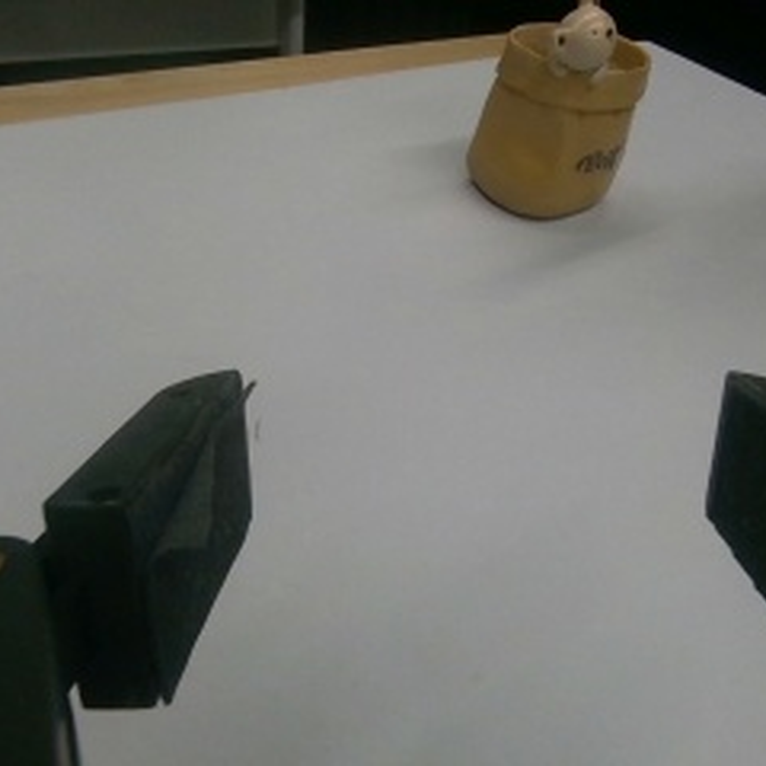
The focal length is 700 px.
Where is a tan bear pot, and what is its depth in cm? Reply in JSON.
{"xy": [547, 145], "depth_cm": 34.4}
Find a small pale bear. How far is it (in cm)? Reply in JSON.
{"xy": [595, 46], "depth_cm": 30.6}
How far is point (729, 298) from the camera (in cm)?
34.4
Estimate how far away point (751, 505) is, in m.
0.093
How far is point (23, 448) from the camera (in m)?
0.216
